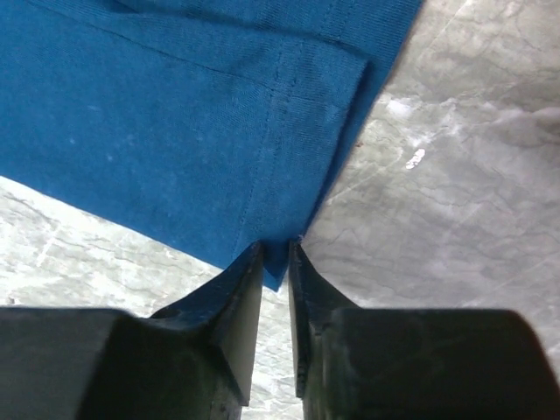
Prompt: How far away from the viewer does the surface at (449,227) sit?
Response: Roughly 13.8 centimeters

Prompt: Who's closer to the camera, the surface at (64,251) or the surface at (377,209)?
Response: The surface at (377,209)

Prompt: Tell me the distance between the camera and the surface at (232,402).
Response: Roughly 7.4 centimeters

